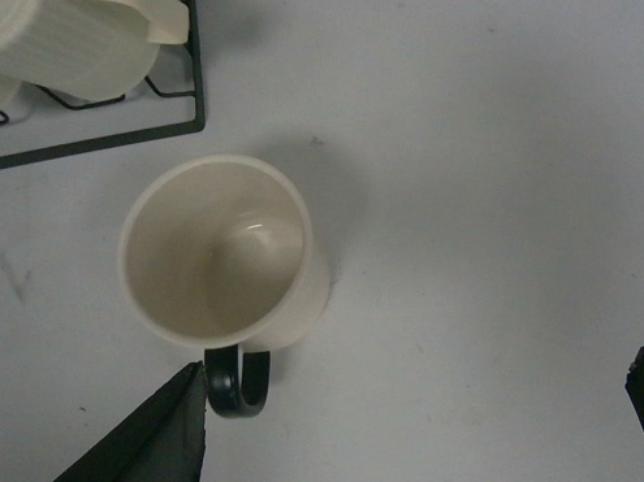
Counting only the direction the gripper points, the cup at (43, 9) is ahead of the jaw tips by 15.1 cm.
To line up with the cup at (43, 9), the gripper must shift left.
